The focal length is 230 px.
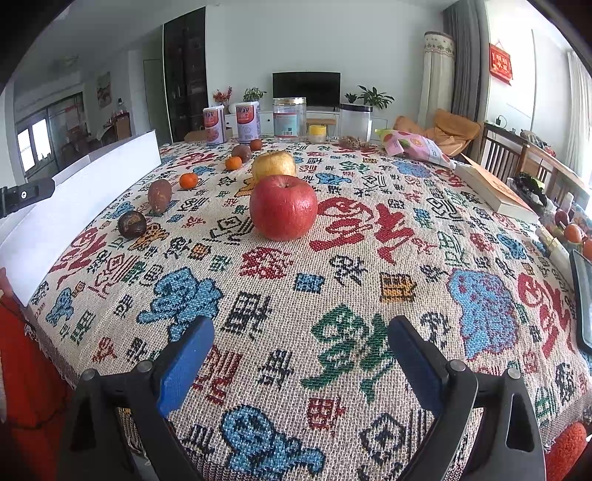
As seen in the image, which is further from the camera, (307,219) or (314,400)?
(307,219)

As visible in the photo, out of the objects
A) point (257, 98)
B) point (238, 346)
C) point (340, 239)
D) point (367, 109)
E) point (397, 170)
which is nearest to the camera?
point (238, 346)

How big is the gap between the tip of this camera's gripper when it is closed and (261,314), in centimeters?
4.2

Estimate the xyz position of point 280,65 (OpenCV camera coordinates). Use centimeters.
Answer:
(-23.9, -238.5, 213.7)

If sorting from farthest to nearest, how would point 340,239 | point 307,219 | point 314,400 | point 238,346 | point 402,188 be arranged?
point 402,188, point 340,239, point 307,219, point 238,346, point 314,400

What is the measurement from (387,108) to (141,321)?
3.044 meters

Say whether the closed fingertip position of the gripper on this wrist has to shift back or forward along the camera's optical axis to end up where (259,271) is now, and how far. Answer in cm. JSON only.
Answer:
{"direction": "forward", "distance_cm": 6.2}

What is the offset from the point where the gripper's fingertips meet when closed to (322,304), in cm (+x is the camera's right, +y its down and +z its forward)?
(1.6, 0.1, 3.6)

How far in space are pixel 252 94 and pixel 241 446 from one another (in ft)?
10.630

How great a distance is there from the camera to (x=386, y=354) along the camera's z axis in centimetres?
12.9

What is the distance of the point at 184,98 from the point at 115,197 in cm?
329.1

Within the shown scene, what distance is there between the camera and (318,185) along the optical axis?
0.320m

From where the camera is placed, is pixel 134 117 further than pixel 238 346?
Yes

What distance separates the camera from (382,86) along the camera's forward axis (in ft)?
6.850

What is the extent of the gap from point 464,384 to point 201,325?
112 mm

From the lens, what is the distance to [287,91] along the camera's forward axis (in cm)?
234.4

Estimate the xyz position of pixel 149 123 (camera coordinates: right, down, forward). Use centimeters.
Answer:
(-295.7, -257.0, 321.0)

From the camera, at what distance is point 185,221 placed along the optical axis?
25.5cm

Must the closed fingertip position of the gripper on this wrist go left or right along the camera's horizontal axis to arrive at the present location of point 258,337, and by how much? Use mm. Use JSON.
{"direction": "left", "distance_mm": 29}

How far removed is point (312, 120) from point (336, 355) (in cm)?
270.0

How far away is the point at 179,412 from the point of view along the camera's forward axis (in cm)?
9.8

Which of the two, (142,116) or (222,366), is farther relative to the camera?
(142,116)

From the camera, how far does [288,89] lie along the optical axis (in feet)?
7.608

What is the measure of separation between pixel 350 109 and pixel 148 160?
504 mm

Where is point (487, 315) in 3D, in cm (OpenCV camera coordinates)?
(16.5, 5.4, 14.4)

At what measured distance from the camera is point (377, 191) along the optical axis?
1.035ft

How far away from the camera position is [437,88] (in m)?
1.680
